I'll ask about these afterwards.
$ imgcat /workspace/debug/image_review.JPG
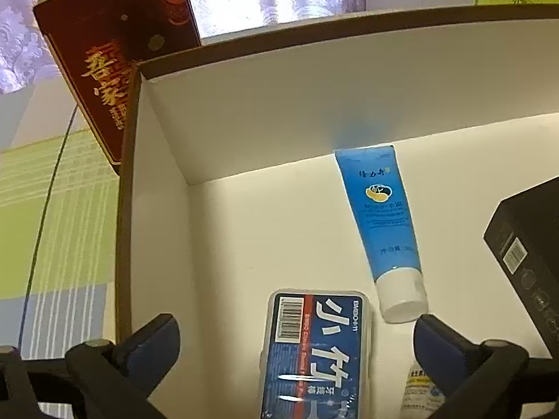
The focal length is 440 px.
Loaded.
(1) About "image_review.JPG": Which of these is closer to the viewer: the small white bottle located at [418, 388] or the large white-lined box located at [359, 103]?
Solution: the small white bottle
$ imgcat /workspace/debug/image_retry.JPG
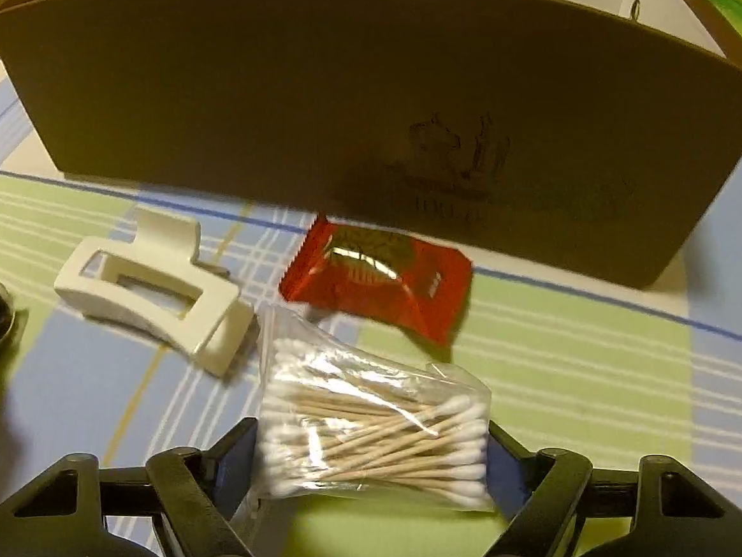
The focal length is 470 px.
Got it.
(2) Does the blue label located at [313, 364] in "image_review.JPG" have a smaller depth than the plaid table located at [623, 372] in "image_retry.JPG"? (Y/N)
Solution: N
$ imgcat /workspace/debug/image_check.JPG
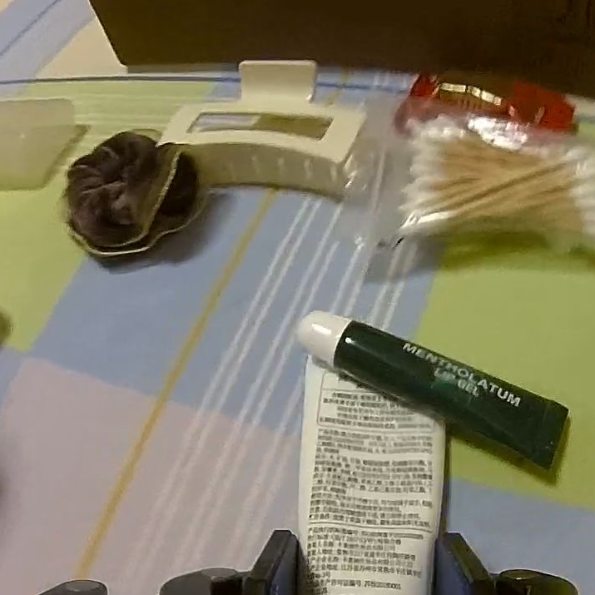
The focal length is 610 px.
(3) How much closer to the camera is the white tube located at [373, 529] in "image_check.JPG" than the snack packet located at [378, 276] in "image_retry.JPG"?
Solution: 3.0 cm
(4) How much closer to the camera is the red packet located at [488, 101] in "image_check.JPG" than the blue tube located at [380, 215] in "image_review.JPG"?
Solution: 7.8 cm
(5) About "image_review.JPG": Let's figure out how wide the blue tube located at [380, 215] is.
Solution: 3.5 cm
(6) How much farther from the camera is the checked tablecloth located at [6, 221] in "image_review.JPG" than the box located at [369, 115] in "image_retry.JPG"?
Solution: 17.5 cm
